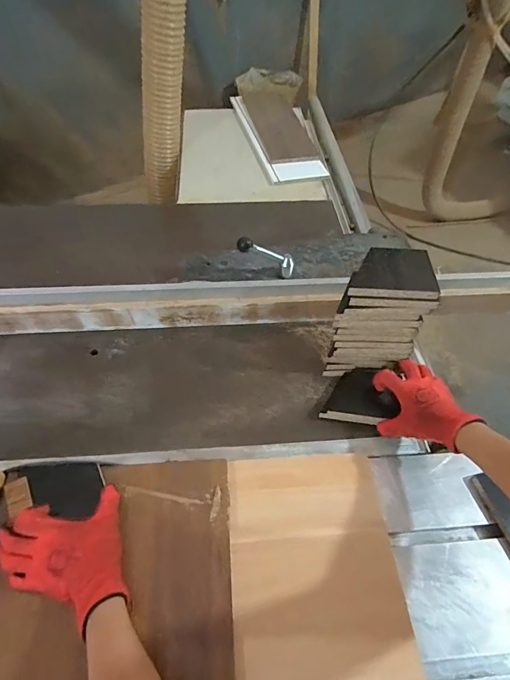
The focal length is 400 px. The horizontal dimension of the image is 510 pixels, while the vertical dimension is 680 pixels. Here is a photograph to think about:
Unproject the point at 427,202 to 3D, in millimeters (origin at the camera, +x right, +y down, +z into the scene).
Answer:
(948, -755, 2212)

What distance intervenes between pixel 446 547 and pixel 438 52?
89.27 inches

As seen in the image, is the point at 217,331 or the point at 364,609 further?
the point at 217,331

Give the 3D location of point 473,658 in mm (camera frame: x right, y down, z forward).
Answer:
(273, 398, 504)

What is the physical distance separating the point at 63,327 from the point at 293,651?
64.5cm

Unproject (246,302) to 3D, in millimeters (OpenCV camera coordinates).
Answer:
(-16, -74, 792)

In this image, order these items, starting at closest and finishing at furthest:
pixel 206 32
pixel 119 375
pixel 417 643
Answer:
pixel 417 643 → pixel 119 375 → pixel 206 32

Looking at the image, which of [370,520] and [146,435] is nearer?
[370,520]

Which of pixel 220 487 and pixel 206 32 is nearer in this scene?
pixel 220 487

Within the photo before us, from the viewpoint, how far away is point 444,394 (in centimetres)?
62.2

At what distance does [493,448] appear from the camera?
50.1 cm

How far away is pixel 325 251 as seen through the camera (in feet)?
2.906

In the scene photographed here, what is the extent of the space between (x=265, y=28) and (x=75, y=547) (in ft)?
8.606

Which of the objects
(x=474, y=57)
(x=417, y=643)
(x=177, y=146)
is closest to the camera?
(x=417, y=643)

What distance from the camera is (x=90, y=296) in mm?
751

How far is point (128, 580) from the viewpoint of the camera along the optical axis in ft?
1.650

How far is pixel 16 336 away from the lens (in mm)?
768

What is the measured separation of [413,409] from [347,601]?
0.278m

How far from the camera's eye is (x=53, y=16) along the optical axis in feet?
6.090

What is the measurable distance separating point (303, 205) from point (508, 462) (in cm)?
83.1

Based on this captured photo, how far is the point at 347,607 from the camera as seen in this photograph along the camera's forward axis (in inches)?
20.40

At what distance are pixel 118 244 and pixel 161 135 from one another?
0.399m

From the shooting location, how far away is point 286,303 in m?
0.782
